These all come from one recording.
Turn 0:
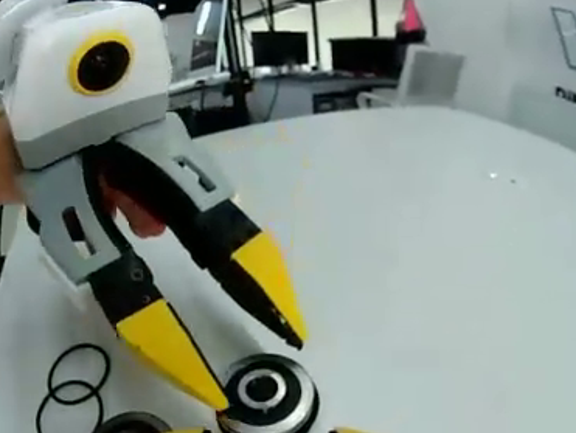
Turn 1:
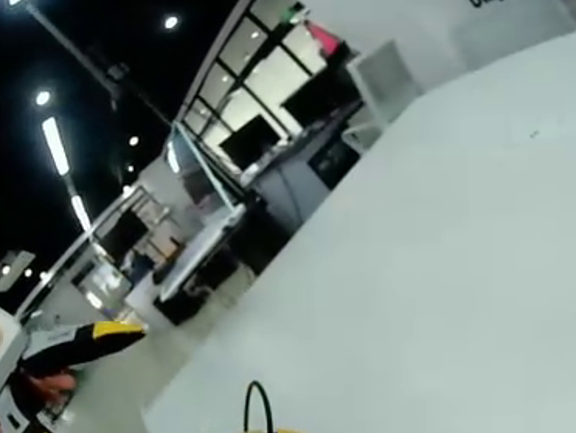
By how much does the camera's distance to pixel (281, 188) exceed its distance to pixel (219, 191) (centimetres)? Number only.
164
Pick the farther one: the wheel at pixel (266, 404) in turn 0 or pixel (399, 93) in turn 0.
pixel (399, 93) in turn 0
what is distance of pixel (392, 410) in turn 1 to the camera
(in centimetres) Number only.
19
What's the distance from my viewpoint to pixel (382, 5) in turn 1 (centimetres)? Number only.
190
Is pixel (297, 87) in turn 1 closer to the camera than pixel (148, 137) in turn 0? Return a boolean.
False
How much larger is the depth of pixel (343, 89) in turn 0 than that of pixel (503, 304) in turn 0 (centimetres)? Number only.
193
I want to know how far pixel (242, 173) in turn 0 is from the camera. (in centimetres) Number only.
40
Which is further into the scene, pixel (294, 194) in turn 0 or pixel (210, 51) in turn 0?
pixel (210, 51) in turn 0
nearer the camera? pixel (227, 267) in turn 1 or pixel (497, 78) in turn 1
pixel (497, 78) in turn 1
